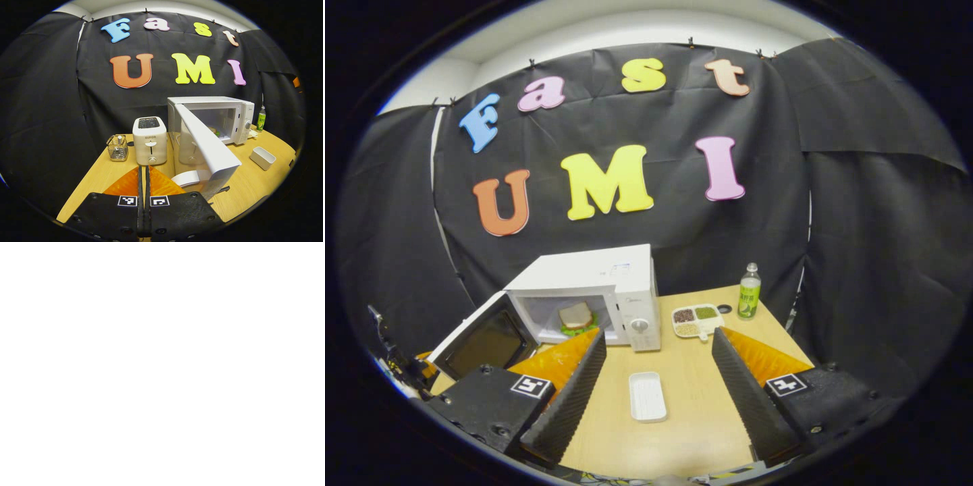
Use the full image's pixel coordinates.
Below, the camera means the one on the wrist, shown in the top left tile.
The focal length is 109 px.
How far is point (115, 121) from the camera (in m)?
0.742
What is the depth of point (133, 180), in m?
0.101
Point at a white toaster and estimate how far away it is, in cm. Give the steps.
Location: (150, 141)
Endpoints: (133, 142), (167, 139)
Apparent span = √((167 - 133)² + (142 - 139)²) = 34 px
True span ≈ 11.3 cm
Distance from the camera = focal length · true span / apparent span = 109 · 11.3 / 34 = 36.2 cm
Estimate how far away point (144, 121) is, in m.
0.454
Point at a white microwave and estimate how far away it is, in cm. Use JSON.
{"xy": [238, 113], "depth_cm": 37.0}
